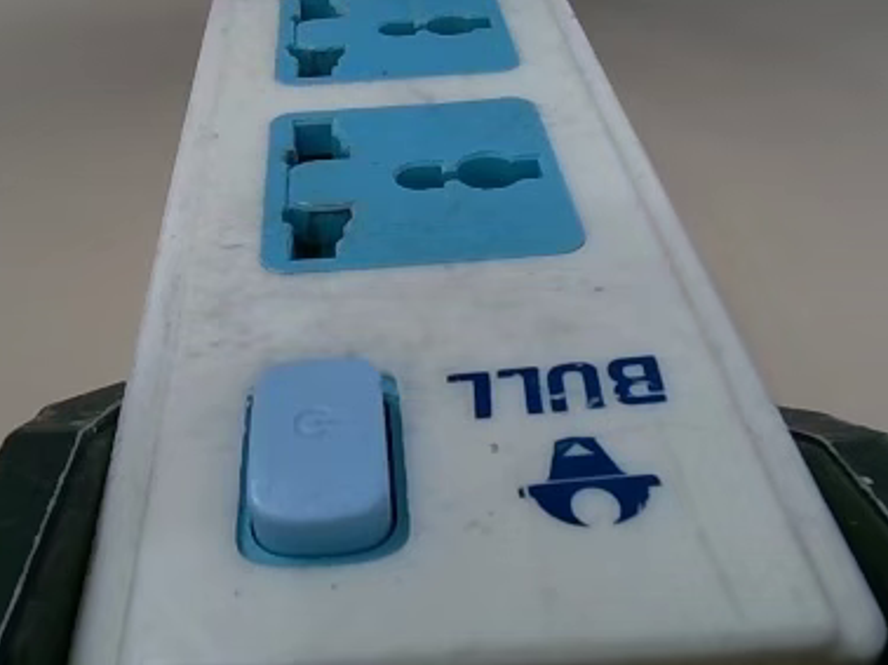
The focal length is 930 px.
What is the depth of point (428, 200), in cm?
9.4
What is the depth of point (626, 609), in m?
0.061
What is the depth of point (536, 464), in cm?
6.8
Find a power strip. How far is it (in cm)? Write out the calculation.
Location: (440, 259)
Edges: (150, 299), (785, 431)
Span in the image = sqrt((785 - 150)^2 + (431 - 299)^2) = 649 px
Physical span: about 5.5 cm
Distance = focal length * physical span / span in the image = 930 * 5.5 / 649 = 7.9 cm
